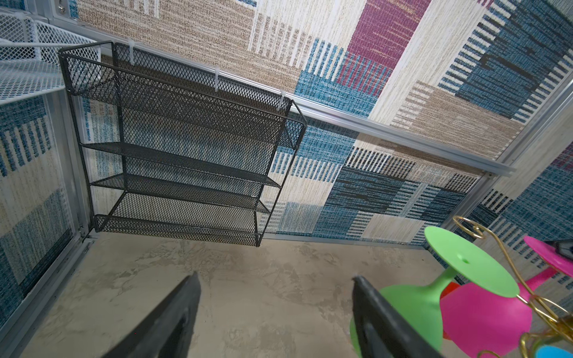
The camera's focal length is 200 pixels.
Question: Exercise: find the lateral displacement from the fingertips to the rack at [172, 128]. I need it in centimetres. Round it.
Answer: Left by 23 cm

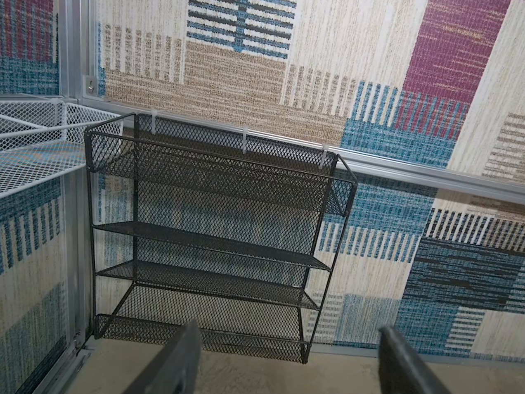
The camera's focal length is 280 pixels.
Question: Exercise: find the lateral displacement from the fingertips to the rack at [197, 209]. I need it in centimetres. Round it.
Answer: Left by 17 cm

